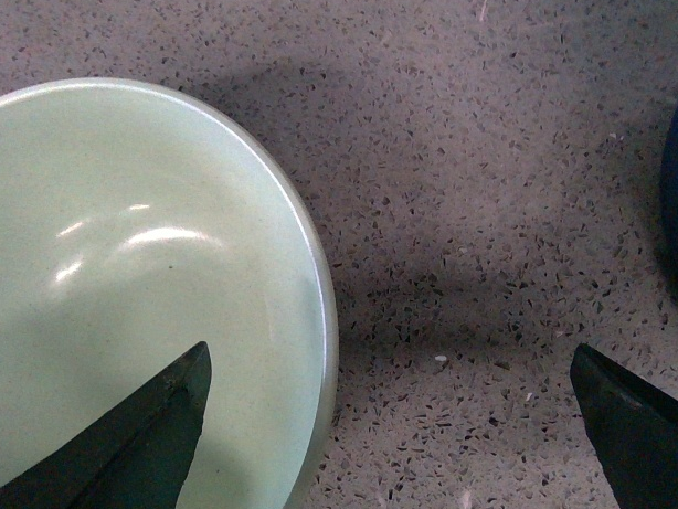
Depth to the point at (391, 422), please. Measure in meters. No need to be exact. 0.13 meters
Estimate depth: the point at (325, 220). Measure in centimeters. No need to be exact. 14 centimeters
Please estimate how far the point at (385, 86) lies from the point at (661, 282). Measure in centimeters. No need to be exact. 10 centimeters
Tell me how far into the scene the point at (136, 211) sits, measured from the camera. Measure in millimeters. 144 millimeters
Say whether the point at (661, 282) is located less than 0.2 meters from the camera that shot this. yep
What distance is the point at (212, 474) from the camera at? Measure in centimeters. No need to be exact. 13 centimeters
